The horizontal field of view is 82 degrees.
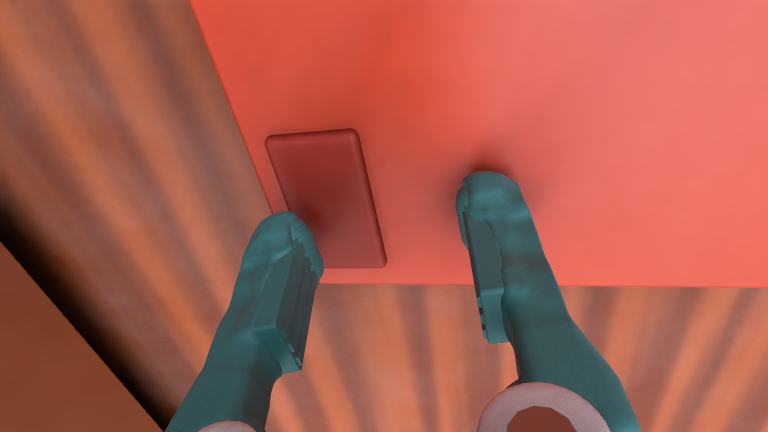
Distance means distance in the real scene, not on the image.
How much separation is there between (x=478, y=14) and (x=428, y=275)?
78 mm

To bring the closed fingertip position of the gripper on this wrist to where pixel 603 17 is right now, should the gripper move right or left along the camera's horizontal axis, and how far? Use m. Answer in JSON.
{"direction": "right", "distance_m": 0.044}

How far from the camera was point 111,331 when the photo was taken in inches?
8.43

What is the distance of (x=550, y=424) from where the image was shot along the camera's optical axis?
0.197 feet

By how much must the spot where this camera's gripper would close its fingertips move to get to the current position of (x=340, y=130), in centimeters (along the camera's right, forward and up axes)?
(-1.2, -0.8, 2.6)

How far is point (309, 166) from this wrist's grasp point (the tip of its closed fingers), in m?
0.027

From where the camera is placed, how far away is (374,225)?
5.13 inches

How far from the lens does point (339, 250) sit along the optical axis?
0.453 ft

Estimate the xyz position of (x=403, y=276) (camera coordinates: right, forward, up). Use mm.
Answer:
(6, 144, -20)

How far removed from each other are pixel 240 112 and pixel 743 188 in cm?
12.7

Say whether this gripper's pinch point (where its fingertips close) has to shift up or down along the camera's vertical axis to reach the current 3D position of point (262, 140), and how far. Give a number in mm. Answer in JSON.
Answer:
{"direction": "up", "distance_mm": 24}

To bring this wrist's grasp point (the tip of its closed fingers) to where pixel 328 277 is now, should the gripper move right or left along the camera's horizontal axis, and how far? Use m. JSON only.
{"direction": "left", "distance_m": 0.020}

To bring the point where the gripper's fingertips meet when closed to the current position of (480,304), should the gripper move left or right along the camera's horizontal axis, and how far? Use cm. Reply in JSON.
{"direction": "right", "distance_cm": 1.8}

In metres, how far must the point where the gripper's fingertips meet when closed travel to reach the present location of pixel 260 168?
0.041

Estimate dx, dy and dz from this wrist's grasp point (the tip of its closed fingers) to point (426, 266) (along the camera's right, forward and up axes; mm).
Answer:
(13, 16, -13)

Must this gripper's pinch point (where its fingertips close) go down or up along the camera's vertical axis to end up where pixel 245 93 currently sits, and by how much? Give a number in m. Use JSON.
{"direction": "up", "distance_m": 0.035}

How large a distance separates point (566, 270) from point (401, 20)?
84 millimetres

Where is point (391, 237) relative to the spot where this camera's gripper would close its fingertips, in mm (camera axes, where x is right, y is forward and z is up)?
(2, 12, -3)

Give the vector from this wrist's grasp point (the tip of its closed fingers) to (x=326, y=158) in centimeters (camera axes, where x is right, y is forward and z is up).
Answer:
(-1.6, -0.4, 1.9)

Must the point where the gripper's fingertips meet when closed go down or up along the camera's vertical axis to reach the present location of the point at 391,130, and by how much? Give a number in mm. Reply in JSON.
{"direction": "up", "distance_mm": 25}
